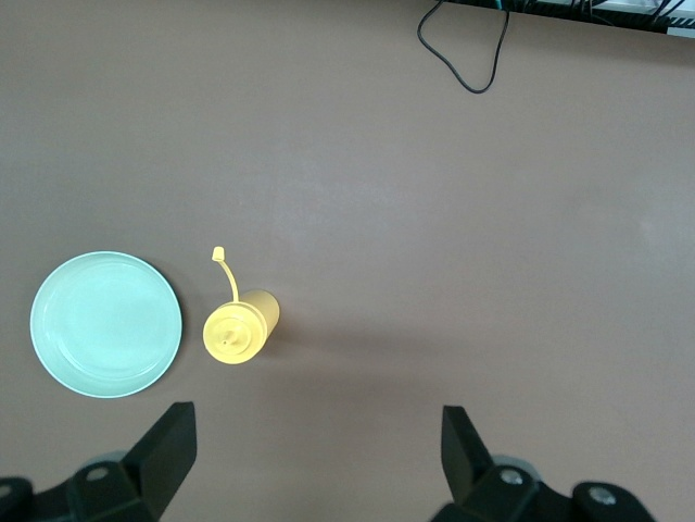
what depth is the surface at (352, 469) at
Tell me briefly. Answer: 0.607 m.
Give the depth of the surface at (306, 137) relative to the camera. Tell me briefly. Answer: I'd say 0.591 m.
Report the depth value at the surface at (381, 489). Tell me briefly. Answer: Around 0.610 m.
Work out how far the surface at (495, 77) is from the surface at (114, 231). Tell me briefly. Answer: I get 0.583 m.
